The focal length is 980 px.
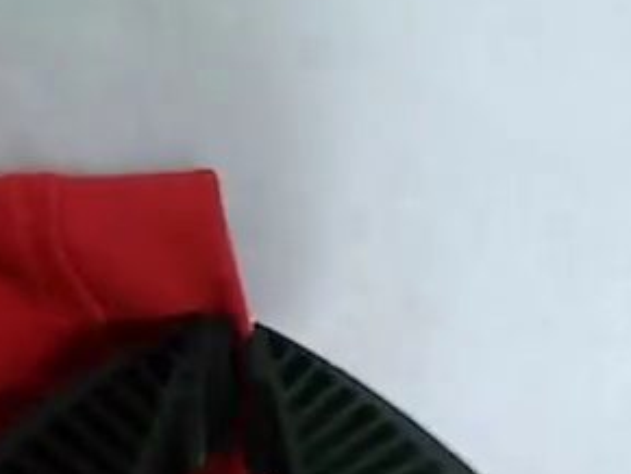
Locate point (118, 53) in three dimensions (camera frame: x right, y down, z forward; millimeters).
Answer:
(-24, -23, 119)

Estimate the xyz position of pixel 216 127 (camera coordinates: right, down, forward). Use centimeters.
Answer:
(-1.2, -1.4, 12.3)

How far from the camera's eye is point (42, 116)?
12.2 cm

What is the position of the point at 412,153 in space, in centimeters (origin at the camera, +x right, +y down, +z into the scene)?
(1.2, -1.1, 12.5)

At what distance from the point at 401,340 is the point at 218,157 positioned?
0.116ft

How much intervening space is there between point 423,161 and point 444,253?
0.043 ft

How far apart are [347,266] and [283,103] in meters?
0.024

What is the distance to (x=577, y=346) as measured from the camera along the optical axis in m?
0.135

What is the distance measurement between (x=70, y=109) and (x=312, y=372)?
44mm

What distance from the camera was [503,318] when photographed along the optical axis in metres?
0.133

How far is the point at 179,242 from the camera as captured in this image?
0.411 feet

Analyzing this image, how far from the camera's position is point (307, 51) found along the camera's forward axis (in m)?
0.120

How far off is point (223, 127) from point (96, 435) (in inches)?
1.61

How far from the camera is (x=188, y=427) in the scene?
118mm

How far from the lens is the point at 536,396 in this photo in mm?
138

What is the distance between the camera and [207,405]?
0.125 metres

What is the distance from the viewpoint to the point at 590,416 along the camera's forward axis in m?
0.139

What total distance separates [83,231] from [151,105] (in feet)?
0.059
